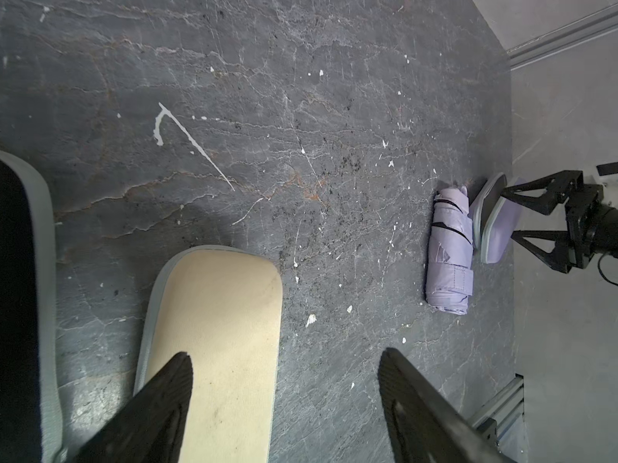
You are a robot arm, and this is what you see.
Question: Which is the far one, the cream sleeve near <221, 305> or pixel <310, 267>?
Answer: Pixel <310, 267> is the farther one.

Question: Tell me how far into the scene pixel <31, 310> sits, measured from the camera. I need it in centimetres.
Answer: Around 9.5 cm.

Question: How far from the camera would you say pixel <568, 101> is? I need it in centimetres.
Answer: Somewhere near 63.7 cm.

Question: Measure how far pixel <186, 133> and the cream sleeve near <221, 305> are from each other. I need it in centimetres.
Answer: Around 10.9 cm, point to point.

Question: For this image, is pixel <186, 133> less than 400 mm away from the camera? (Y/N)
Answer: Y

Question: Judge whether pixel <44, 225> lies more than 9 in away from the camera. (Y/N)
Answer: N

